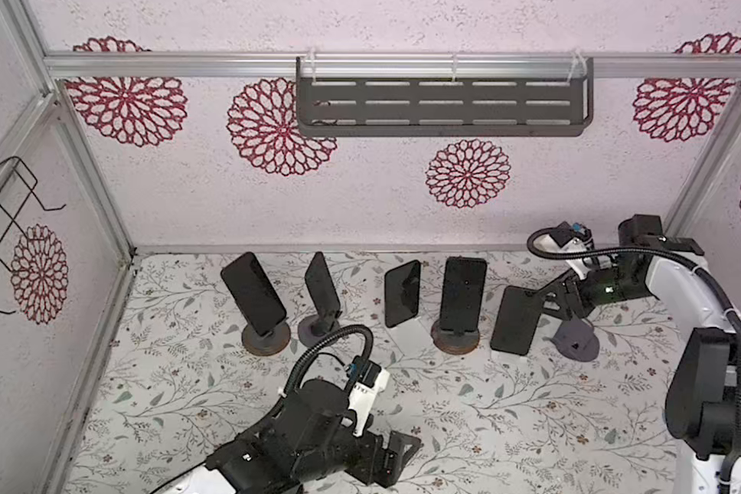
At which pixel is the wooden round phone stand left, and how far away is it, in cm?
(258, 345), 106.2 cm
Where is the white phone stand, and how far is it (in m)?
(413, 341), 1.085 m
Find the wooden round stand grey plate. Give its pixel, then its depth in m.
(455, 343), 1.081 m
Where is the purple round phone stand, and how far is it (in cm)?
(311, 329), 108.9 cm
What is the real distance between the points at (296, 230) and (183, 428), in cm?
49.5
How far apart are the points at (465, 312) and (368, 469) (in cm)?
41.3
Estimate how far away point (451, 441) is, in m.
0.954
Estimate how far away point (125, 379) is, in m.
1.033
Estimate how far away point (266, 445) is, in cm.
63.1
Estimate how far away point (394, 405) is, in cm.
99.9
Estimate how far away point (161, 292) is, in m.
1.167
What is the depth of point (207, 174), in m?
1.136
